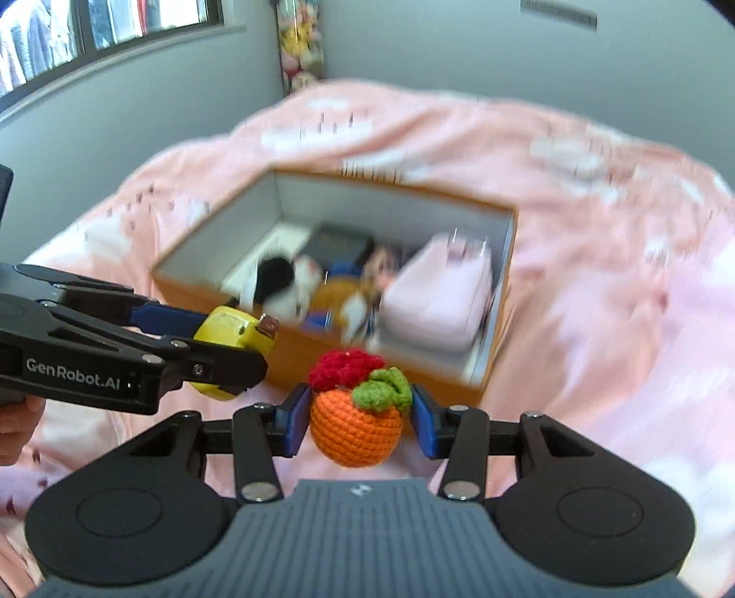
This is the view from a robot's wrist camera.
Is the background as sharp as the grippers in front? No, the background is blurrier.
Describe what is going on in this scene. A gripper in the foreground is holding a crocheted orange item with red and green parts on top, while a second gripper on the left holds something yellow. Behind them, an open box with toys and a pink pouch sits on pink patterned bedding. There is a window at the upper left and a plain pale wall behind.
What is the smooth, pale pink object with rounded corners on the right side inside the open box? It looks like a soft pale pink pouch or small bag.
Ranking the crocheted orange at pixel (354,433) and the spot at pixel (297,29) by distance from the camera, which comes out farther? Looks like the spot at pixel (297,29).
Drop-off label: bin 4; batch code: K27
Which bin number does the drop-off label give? Bin 4
